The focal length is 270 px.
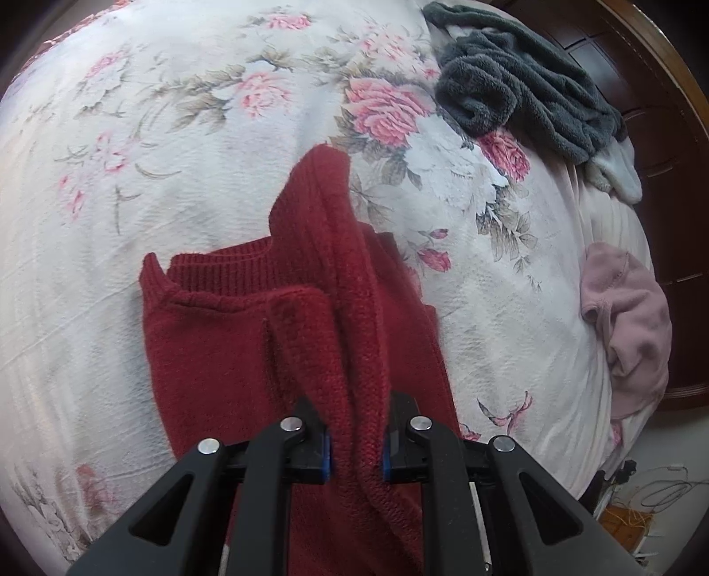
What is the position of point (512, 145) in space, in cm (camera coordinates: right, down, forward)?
(27.9, -27.6, 36.4)

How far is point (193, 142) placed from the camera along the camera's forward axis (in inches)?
9.73

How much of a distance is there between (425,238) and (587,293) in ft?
1.245

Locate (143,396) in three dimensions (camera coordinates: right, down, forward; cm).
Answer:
(-20.5, 9.2, 19.4)

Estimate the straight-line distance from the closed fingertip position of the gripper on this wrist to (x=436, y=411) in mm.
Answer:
164

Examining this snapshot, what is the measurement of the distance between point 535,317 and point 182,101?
0.590 meters

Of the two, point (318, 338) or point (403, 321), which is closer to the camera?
point (318, 338)

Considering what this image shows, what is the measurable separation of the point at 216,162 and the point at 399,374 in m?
0.303

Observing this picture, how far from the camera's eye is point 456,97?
31.9 cm

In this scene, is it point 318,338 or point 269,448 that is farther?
point 318,338

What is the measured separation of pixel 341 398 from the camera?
0.089m

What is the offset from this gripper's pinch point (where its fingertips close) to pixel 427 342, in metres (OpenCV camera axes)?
(0.072, 0.005, 0.129)

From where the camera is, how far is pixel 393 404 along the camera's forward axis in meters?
0.097

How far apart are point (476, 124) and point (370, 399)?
1.398 feet

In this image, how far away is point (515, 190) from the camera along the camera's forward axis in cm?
34.4

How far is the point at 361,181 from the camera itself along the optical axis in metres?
0.284

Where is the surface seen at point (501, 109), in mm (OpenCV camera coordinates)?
(233, -306, 305)

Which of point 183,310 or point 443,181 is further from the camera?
point 443,181

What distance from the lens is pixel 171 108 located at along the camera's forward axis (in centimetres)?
24.0

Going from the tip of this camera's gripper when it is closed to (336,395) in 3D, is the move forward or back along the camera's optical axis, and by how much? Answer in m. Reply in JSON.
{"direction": "back", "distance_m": 0.041}

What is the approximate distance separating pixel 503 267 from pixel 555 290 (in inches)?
5.45

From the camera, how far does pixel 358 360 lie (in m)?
0.093

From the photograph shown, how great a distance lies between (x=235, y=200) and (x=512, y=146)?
0.452 meters

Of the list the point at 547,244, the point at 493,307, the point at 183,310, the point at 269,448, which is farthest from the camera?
the point at 547,244

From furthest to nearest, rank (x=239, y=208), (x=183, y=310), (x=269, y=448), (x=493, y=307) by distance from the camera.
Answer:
(x=493, y=307) → (x=239, y=208) → (x=183, y=310) → (x=269, y=448)

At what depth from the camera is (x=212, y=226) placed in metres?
0.244

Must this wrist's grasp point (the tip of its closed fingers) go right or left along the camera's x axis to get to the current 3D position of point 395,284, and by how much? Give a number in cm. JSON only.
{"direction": "right", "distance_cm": 4.0}
